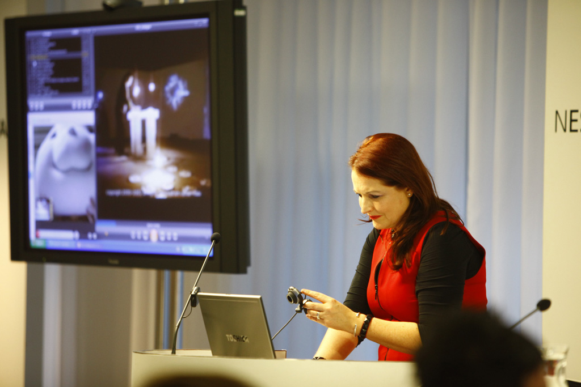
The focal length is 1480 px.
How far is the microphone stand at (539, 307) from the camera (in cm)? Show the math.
Endpoints: (510, 329), (550, 299)
True size ≈ 15.0 cm
Apparent size = √((550 - 510)² + (329 - 299)²) = 50 px
Depth = focal length · true size / apparent size = 1480 · 15.0 / 50 = 444.0 cm
